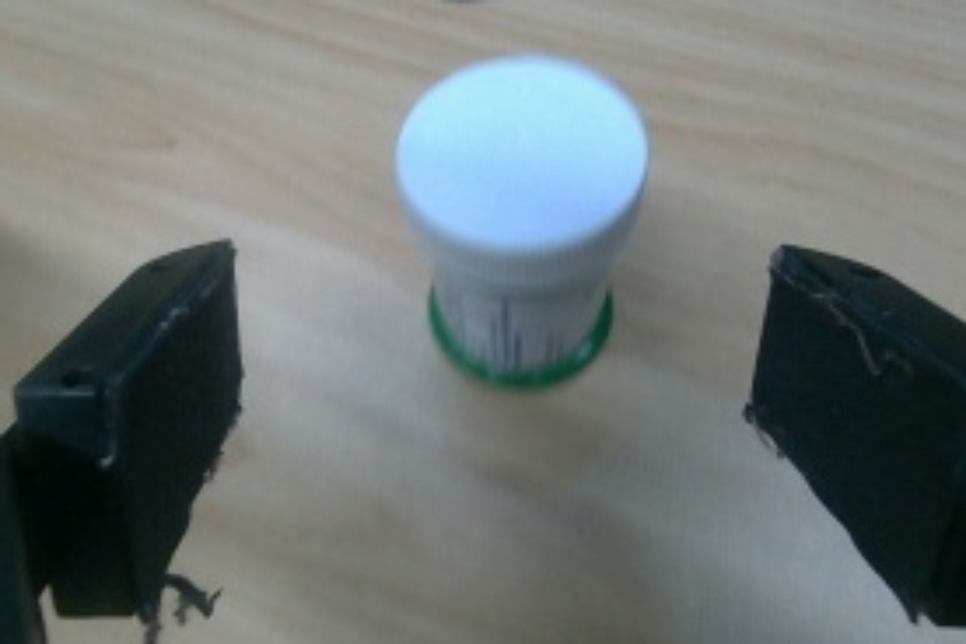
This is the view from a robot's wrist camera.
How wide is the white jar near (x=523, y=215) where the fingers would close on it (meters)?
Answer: About 0.034 meters.
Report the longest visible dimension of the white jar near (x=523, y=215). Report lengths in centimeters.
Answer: About 6.3 centimeters.
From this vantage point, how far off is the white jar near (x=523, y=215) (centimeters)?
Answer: About 11.6 centimeters.
